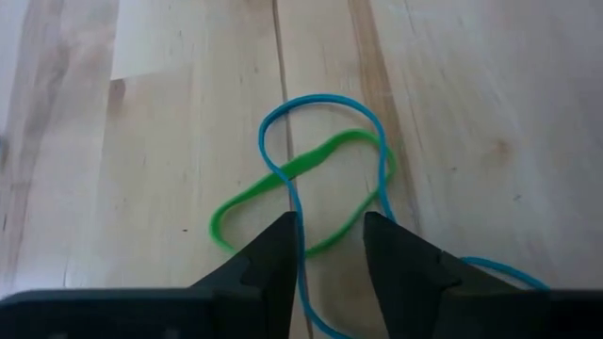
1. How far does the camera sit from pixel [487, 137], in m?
roughly 0.112 m
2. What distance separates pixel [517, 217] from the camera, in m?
roughly 0.103 m
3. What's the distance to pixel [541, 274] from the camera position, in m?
roughly 0.097 m
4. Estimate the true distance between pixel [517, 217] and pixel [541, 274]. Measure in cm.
roughly 1.9 cm
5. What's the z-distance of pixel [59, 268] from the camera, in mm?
roughly 122 mm
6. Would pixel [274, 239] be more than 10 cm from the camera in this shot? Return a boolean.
false
